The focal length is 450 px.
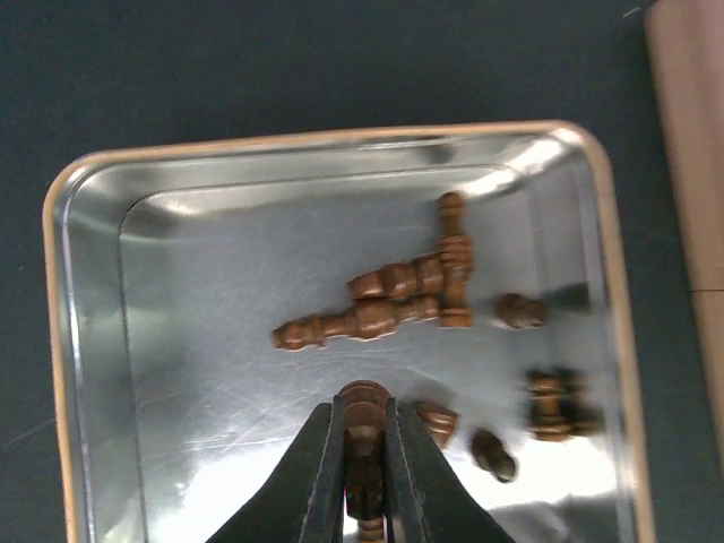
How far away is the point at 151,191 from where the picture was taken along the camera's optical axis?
0.597 ft

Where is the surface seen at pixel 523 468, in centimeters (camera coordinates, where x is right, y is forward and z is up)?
(7.1, 19.7, -8.7)

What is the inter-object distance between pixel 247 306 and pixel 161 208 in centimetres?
5.4

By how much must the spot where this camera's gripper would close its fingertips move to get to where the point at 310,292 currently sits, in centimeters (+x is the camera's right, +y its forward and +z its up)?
(-2.3, 9.5, 2.5)

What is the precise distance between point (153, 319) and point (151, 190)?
53 millimetres

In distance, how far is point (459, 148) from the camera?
16.5cm

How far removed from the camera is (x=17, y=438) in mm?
178

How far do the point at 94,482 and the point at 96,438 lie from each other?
15 millimetres

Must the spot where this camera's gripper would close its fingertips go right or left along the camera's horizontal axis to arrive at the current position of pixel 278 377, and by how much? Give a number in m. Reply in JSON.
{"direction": "left", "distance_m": 0.036}

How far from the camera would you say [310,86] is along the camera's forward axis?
200 mm

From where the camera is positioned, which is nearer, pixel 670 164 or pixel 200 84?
pixel 200 84

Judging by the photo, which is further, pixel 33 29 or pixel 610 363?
pixel 33 29

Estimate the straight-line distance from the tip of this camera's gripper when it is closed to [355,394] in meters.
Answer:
0.01

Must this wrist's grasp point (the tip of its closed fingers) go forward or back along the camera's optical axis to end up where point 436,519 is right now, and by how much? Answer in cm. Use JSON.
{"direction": "back", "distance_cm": 4.4}

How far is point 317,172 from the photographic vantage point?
7.22 inches

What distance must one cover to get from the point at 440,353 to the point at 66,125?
7.43 inches

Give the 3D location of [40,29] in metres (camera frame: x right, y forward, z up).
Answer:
(-0.139, 0.189, 0.105)

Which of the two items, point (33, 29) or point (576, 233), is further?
point (33, 29)

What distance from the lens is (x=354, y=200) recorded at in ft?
0.64

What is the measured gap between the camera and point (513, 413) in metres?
0.20

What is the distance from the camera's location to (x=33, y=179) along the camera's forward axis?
0.18 m

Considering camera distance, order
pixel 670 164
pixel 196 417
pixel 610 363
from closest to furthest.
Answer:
1. pixel 610 363
2. pixel 196 417
3. pixel 670 164

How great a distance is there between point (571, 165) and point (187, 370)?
170 millimetres

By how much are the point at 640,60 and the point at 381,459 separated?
235 millimetres

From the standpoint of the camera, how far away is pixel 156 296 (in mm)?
183

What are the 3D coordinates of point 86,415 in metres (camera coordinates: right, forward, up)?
(-0.101, 0.161, -0.052)

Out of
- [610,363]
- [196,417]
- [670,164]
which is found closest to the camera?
[610,363]
